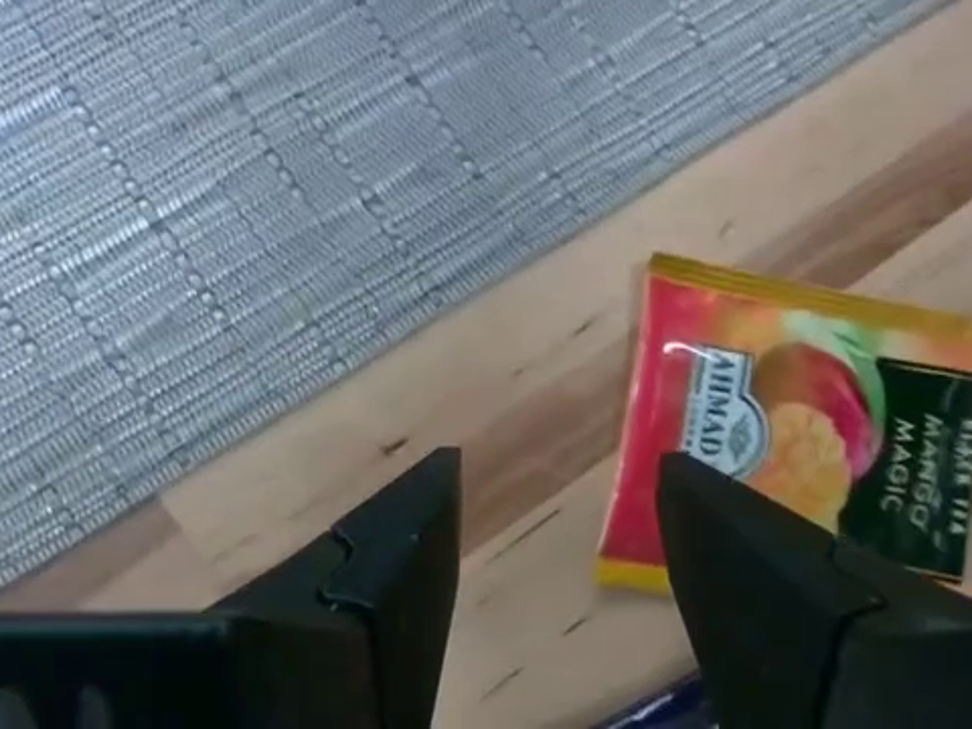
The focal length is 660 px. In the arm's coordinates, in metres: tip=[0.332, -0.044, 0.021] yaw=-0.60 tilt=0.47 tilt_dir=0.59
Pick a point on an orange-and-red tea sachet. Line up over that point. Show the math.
Orange-and-red tea sachet: pixel (792, 438)
Going straight down, the gripper lands at: (550, 477)
Error right in the picture ≈ 0.047 m
Error up in the picture ≈ 0.007 m
Picture right, in the arm's axes = (cos(yaw), sin(yaw)) = (cos(-0.60), sin(-0.60)) = (0.825, -0.565)
Picture up, in the arm's axes = (-sin(yaw), cos(yaw)) = (0.565, 0.825)
Move = error right × picture right + error up × picture up = 0.047 × (0.825, -0.565) + 0.007 × (0.565, 0.825) = (0.043, -0.021) m
Goal = tip + move = (0.332, -0.044) + (0.043, -0.021) = (0.375, -0.065) m
Length of the move = √(0.043² + (-0.021)²) = 0.048 m
Already lined up (within 0.02 m)? 0.048 ≥ 0.02, so no
